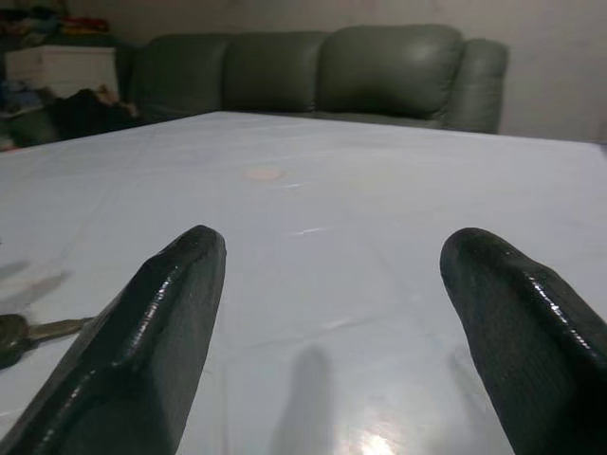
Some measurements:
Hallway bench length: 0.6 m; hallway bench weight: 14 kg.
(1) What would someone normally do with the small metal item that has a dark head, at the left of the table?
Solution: Open or lock something
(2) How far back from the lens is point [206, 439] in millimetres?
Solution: 151 millimetres
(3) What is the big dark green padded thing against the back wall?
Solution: It is a sofa.
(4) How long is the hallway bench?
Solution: 0.6 m
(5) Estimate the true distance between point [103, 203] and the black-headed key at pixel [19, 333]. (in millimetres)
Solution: 207 millimetres
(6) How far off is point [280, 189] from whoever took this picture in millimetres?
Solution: 419 millimetres
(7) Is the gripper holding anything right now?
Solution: No, its two fingers are open with nothing between them.
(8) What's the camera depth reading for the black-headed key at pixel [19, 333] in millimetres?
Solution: 189 millimetres
